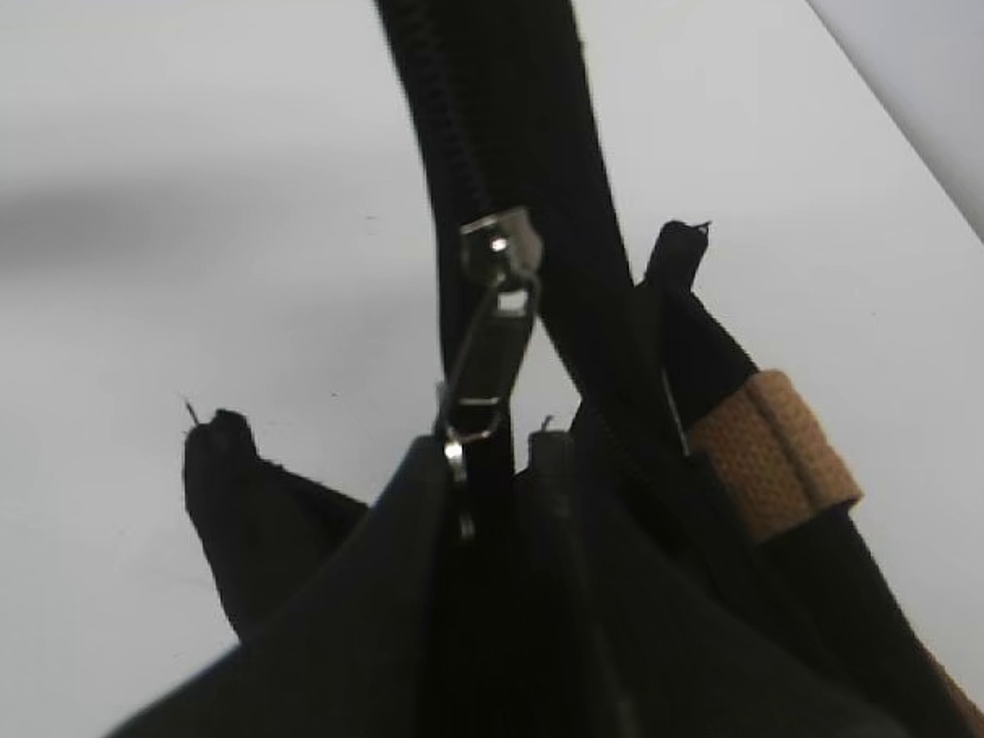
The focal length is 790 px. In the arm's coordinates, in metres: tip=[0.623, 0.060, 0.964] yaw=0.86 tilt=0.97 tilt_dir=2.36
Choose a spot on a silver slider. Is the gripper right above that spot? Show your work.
Silver slider: at (501, 242)
Where the gripper would land: (493, 502)
Error right in the image ≈ -0.004 m
Error up in the image ≈ 0.019 m
Image right, in the arm's axes = (cos(yaw), sin(yaw)) = (cos(0.86), sin(0.86)) = (0.652, 0.758)
Image up, in the arm's axes = (-sin(yaw), cos(yaw)) = (-0.758, 0.652)
Move = error right * image right + error up * image up = -0.004 * (0.652, 0.758) + 0.019 * (-0.758, 0.652) = (-0.017, 0.009) m
Goal = tip + move = (0.623, 0.060) + (-0.017, 0.009) = (0.606, 0.069) m
Length of the move = sqrt((-0.017)^2 + 0.009^2) = 0.019 m
Lined up (within 0.02 m)? 0.019 < 0.02, so yes
